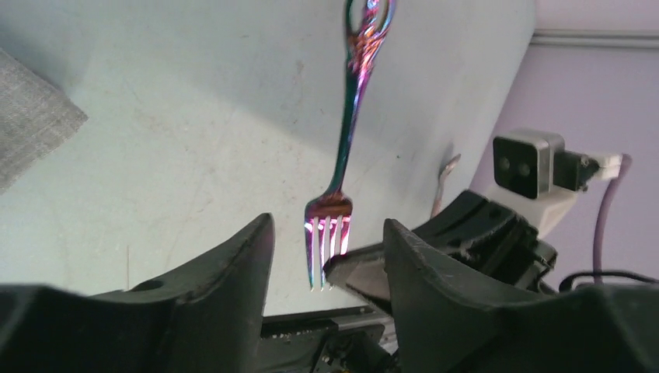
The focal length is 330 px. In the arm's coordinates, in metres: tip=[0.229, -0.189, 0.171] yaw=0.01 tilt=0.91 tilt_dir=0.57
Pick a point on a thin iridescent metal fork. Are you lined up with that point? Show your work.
Thin iridescent metal fork: at (328, 211)
Going straight down, the gripper lands at: (167, 147)
Offset right in the picture ~ 0.024 m
Offset up in the picture ~ -0.010 m
Picture right, in the arm's axes = (cos(yaw), sin(yaw)) = (cos(0.01), sin(0.01)) = (1.000, 0.010)
Picture up, in the arm's axes = (-sin(yaw), cos(yaw)) = (-0.010, 1.000)
Move = offset right * picture right + offset up * picture up = 0.024 * (1.000, 0.010) + (-0.010) * (-0.010, 1.000) = (0.024, -0.010) m
New position = tip + move = (0.229, -0.189) + (0.024, -0.010) = (0.253, -0.199) m
Distance to move = sqrt(0.024**2 + (-0.010)**2) = 0.026 m
Lined up (within 0.02 m)? 0.026 >= 0.02, so no
